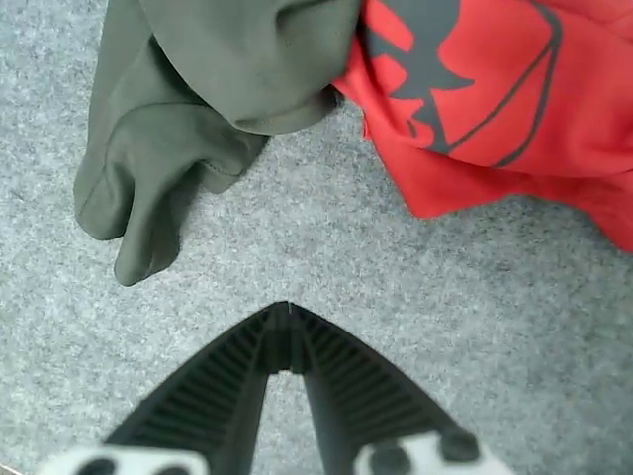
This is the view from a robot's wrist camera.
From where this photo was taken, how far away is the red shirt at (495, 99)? about 18.0 centimeters
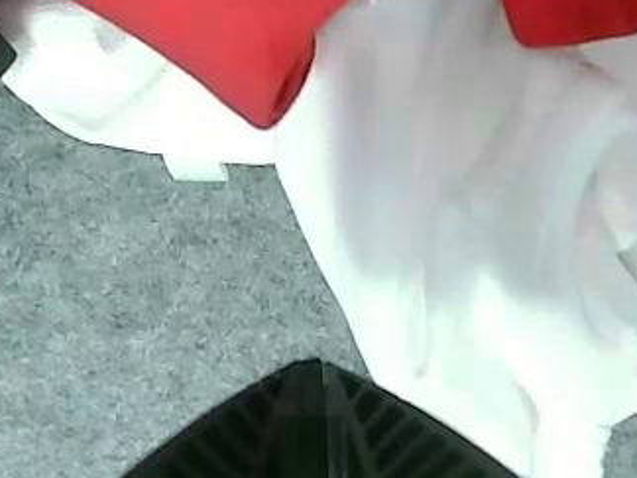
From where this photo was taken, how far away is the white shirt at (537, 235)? about 12.7 centimeters
